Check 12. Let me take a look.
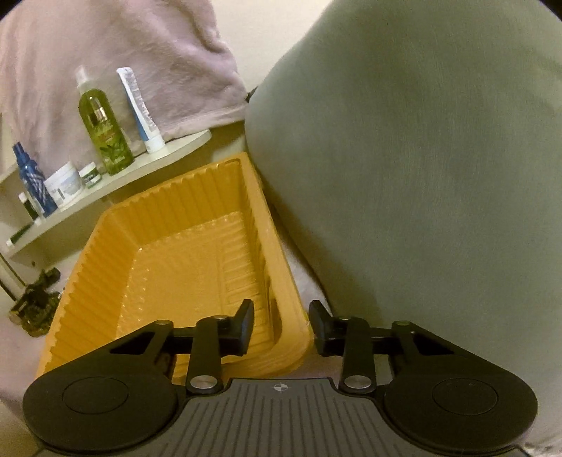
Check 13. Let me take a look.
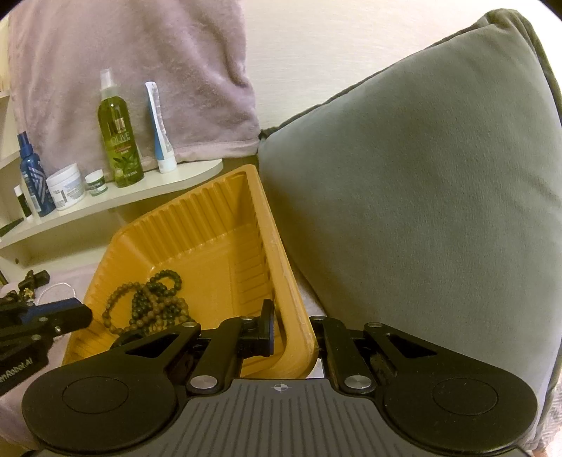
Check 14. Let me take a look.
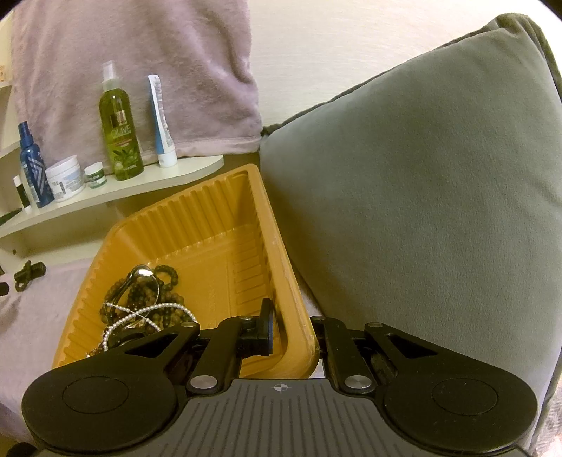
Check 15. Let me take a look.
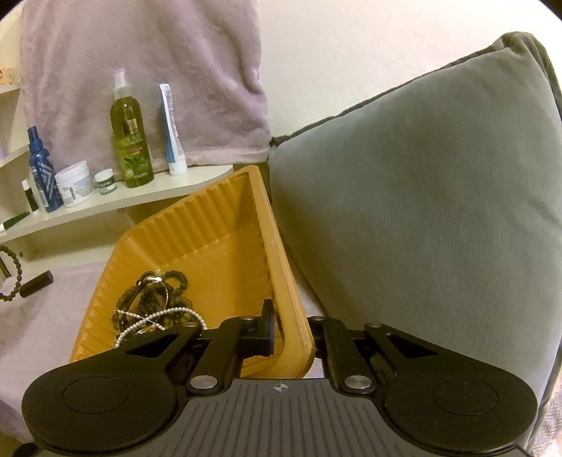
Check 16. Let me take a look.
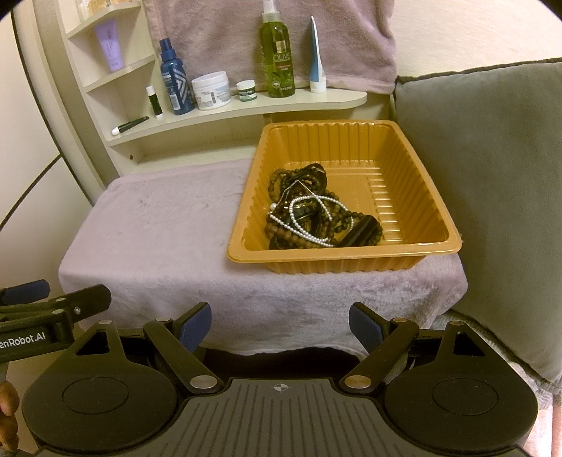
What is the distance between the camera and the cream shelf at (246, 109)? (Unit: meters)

0.369

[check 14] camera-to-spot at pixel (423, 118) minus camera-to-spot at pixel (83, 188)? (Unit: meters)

-0.180

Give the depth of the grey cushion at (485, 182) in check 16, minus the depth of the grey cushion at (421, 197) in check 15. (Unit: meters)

0.056

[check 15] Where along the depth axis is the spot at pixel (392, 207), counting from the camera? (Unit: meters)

0.178

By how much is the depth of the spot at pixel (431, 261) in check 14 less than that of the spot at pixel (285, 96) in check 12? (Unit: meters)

0.038

